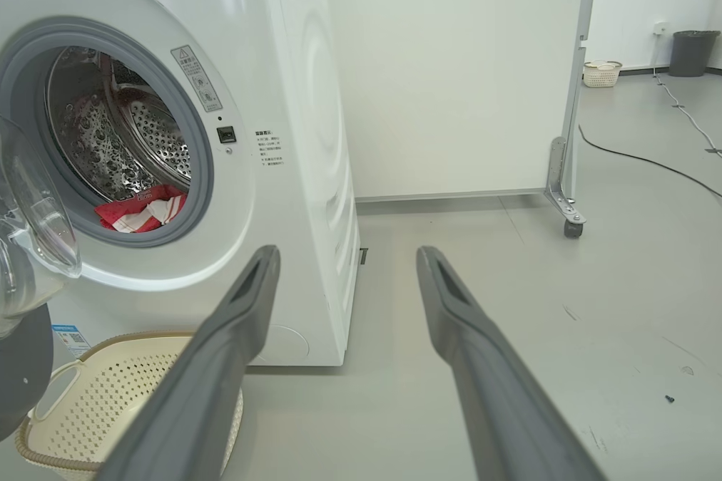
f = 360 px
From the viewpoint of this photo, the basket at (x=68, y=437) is 0.5 metres away.
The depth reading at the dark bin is 2.2 metres.
